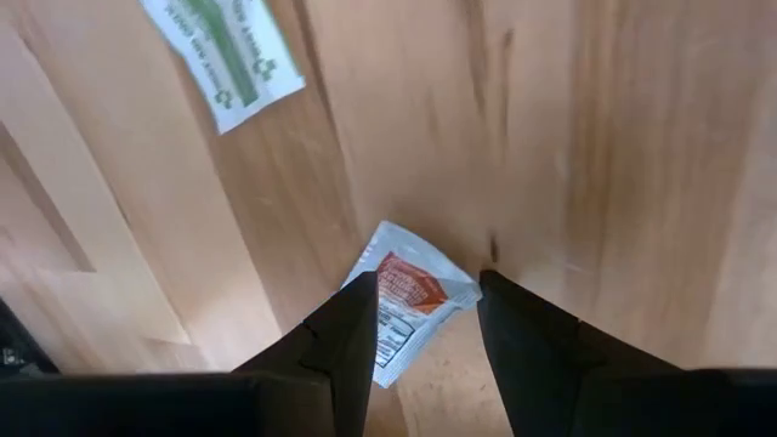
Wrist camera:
**Specify the displacement of the fingertips to the green-and-white packet seen at (222, 34), resolved along the gripper's left-right, up-down and forward-back axes.**
2.1 inches to the left, 2.6 inches up and 0.4 inches forward.

**Distance, please: fingertips to the printed white packet seen at (427, 289).**
0.1 inches.

